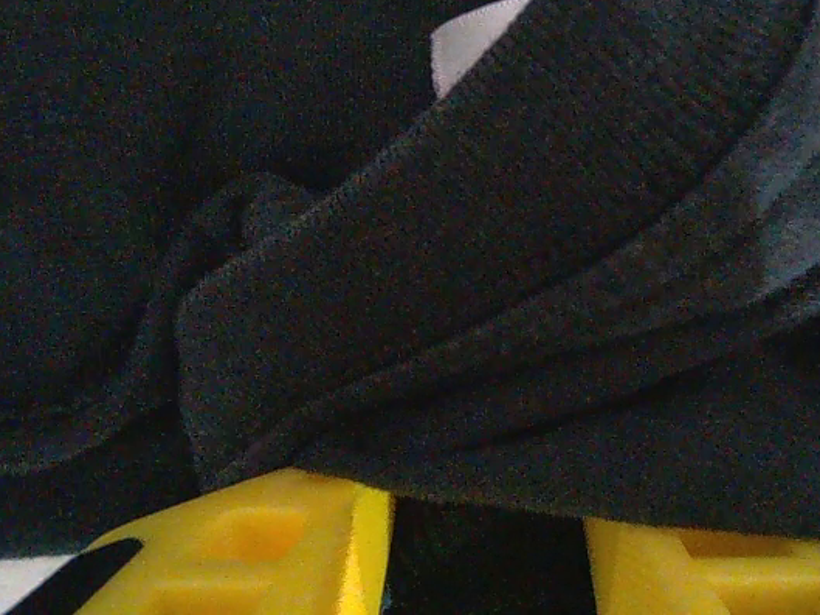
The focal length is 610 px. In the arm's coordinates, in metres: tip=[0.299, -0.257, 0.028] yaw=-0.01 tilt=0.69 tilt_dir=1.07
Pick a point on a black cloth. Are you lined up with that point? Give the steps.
Black cloth: at (647, 343)
Where the gripper would land, going straight down: (486, 475)
Offset right in the picture ~ 0.006 m
Offset up in the picture ~ 0.021 m
Picture right, in the arm's axes = (cos(yaw), sin(yaw)) = (cos(-0.01), sin(-0.01)) = (1.000, -0.010)
Picture up, in the arm's axes = (-sin(yaw), cos(yaw)) = (0.010, 1.000)
Move = offset right * picture right + offset up * picture up = 0.006 * (1.000, -0.010) + 0.021 * (0.010, 1.000) = (0.006, 0.021) m
Target = tip + move = (0.299, -0.257) + (0.006, 0.021) = (0.305, -0.236) m
Length of the move = sqrt(0.006**2 + 0.021**2) = 0.022 m
Lined up (within 0.02 m)? 0.022 >= 0.02, so no
